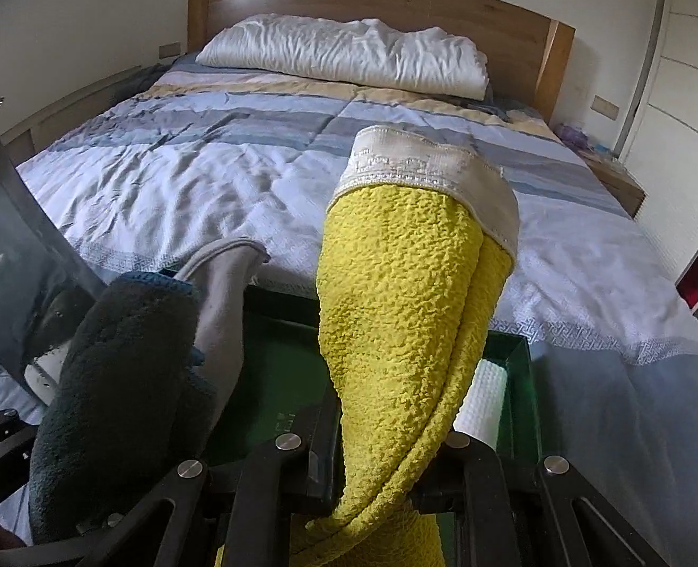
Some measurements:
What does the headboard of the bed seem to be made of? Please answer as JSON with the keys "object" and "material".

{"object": "headboard", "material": "wood"}

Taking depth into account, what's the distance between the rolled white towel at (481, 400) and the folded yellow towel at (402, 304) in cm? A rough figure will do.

15cm.

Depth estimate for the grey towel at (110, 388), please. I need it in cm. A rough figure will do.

8cm.

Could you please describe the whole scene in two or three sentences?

A gripper is holding a folded yellow cloth with a pale border above a green tray resting on a bed. A dark grey rolled cloth and lighter cloths are in or beside the tray. Behind them are a striped bedspread, a white pillow or folded bedding, and a wooden headboard.

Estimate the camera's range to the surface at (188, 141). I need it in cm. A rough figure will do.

55cm.

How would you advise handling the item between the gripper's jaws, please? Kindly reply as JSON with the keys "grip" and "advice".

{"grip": "gentle but secure", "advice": "Keep the layers pinched together and move slowly, because the soft fabric can bend or unfold."}

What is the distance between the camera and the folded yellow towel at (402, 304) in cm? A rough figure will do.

8cm.

